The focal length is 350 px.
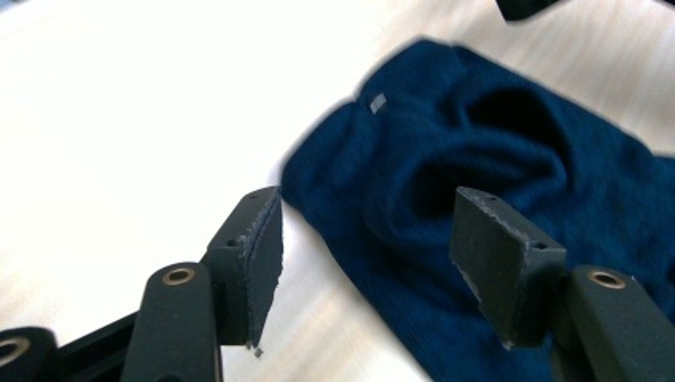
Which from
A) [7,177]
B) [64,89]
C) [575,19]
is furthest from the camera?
[575,19]

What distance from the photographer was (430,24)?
281 mm

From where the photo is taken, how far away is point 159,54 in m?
0.25

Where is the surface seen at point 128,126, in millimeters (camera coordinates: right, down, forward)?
(-133, -41, 218)

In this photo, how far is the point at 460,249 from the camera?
3.59 inches

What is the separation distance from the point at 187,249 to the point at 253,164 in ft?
0.20

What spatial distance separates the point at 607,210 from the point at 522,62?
132mm

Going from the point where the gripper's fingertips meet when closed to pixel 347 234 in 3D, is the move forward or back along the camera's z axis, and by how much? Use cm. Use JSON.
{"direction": "forward", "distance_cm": 7.7}

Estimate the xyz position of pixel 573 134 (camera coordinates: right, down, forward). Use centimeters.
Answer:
(14.1, -3.4, 20.4)

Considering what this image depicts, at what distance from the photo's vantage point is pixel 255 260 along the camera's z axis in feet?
0.25

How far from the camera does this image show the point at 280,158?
216 millimetres

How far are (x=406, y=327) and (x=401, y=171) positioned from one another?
79 mm

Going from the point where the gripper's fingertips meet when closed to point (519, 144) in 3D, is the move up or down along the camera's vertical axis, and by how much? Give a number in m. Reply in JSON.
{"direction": "up", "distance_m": 0.034}

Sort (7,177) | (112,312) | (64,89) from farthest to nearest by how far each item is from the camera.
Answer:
(64,89) → (7,177) → (112,312)

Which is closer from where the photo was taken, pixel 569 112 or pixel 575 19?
pixel 569 112

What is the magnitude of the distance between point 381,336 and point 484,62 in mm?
190

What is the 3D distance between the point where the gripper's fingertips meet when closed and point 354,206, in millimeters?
81

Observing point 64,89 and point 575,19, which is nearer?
point 64,89

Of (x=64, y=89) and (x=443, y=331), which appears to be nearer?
(x=443, y=331)

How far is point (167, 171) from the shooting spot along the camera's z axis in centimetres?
20.7

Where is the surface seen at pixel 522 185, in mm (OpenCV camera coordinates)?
(104, -3, 193)

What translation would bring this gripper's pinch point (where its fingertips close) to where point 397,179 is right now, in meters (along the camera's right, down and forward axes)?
(0.021, -0.014, 0.064)

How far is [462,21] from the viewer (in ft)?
0.94

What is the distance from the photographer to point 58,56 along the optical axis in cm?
24.0

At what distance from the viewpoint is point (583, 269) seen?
65 millimetres

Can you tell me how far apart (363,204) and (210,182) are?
9.3cm

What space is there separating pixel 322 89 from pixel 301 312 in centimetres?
14.8
